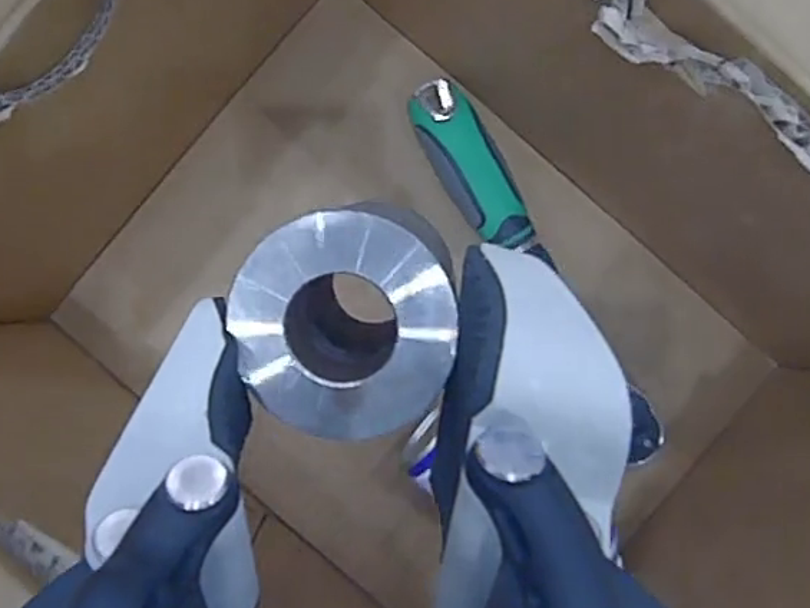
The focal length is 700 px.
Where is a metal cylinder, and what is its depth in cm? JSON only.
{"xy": [339, 370], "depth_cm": 11.3}
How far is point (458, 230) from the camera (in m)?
0.333
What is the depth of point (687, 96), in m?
0.203
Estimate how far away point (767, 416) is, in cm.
30.9
